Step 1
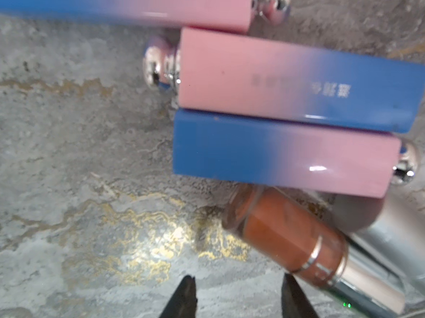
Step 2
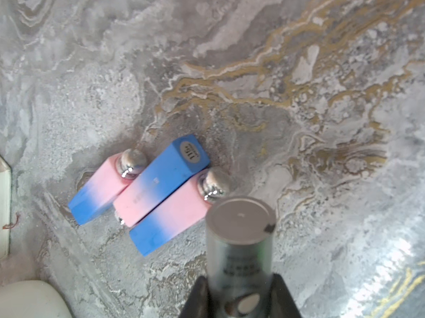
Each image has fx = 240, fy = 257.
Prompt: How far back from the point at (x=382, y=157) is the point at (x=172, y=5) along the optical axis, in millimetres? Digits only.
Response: 34

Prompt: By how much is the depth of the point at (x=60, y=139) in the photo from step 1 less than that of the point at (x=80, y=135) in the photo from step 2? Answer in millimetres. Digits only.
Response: 104

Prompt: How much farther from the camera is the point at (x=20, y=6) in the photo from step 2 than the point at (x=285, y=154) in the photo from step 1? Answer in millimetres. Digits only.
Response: 125

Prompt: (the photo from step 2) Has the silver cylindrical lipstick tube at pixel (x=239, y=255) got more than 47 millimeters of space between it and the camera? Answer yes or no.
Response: yes

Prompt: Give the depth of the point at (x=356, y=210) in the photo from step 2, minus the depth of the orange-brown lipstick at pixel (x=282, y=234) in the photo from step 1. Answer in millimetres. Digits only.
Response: 26

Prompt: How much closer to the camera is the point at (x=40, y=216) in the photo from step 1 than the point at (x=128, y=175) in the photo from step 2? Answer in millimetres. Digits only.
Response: 50

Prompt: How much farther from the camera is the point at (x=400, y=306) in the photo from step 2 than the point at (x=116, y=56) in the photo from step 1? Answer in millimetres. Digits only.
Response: 22

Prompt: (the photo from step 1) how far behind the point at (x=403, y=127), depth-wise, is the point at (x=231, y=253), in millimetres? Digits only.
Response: 45

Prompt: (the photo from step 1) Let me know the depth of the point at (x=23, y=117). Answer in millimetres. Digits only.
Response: 96

